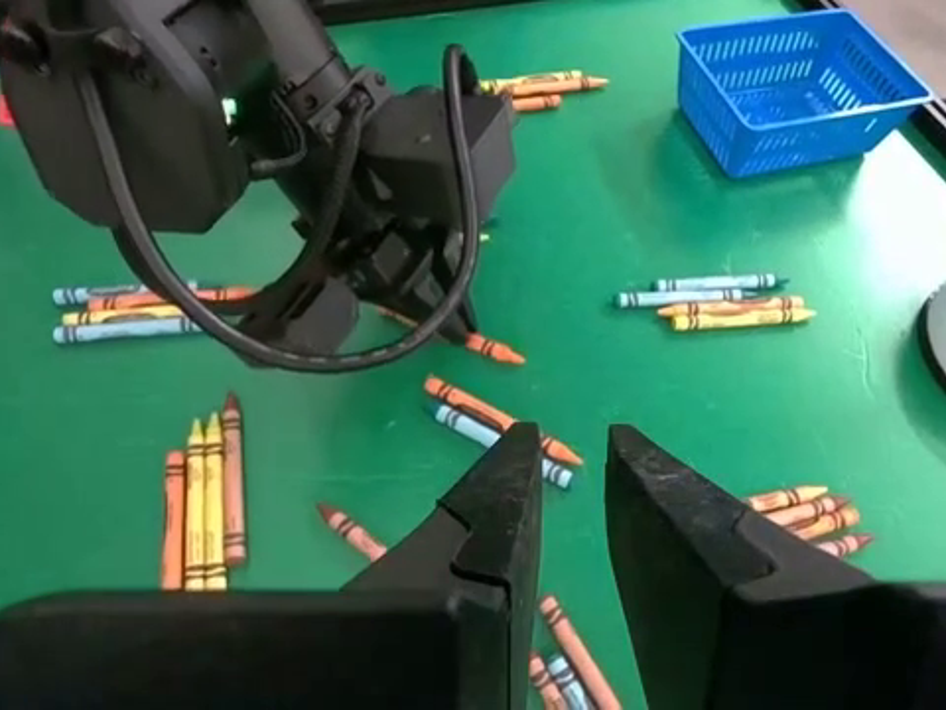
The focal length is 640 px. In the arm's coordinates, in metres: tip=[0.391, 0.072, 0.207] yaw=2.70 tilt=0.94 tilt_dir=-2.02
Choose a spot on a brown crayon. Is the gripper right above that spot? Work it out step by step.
Brown crayon: at (574, 643)
Where the gripper would land: (537, 652)
Offset right in the picture ≈ 0.016 m
Offset up in the picture ≈ 0.002 m
Picture right, in the arm's axes = (cos(yaw), sin(yaw)) = (cos(2.70), sin(2.70)) = (-0.904, 0.427)
Picture up, in the arm's axes = (-sin(yaw), cos(yaw)) = (-0.427, -0.904)
Move = offset right * picture right + offset up * picture up = 0.016 * (-0.904, 0.427) + 0.002 * (-0.427, -0.904) = (-0.015, 0.005) m
New position = tip + move = (0.391, 0.072) + (-0.015, 0.005) = (0.376, 0.077) m
Length of the move = sqrt((-0.015)^2 + 0.005^2) = 0.016 m
Lined up (within 0.02 m)? 0.016 < 0.02, so yes
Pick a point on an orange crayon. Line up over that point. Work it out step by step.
Orange crayon: at (438, 387)
Where the gripper would land: (537, 652)
Offset right in the picture ≈ -0.053 m
Offset up in the picture ≈ 0.129 m
Picture right, in the arm's axes = (cos(yaw), sin(yaw)) = (cos(2.70), sin(2.70)) = (-0.904, 0.427)
Picture up, in the arm's axes = (-sin(yaw), cos(yaw)) = (-0.427, -0.904)
Move = offset right * picture right + offset up * picture up = -0.053 * (-0.904, 0.427) + 0.129 * (-0.427, -0.904) = (-0.007, -0.139) m
New position = tip + move = (0.391, 0.072) + (-0.007, -0.139) = (0.384, -0.067) m
Length of the move = sqrt((-0.007)^2 + (-0.139)^2) = 0.139 m
Lined up already (within 0.02 m)? 0.139 >= 0.02, so no
